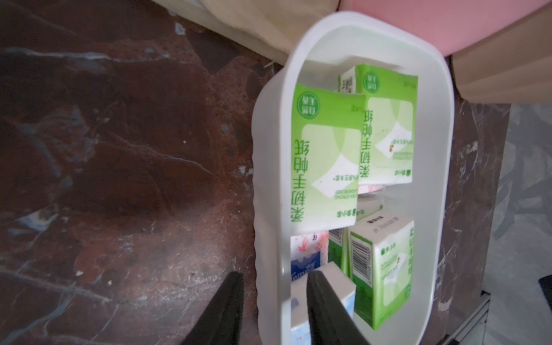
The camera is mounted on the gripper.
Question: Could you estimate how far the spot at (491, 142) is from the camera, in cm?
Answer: Estimated at 39.9cm.

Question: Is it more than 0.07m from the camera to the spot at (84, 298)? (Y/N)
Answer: Y.

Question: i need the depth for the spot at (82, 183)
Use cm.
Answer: I'd say 10.2cm.

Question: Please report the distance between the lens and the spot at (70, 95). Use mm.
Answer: I'd estimate 96mm.

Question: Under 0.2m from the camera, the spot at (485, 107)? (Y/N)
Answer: N.

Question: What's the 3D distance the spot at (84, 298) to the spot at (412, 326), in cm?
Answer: It comes to 25.5cm.

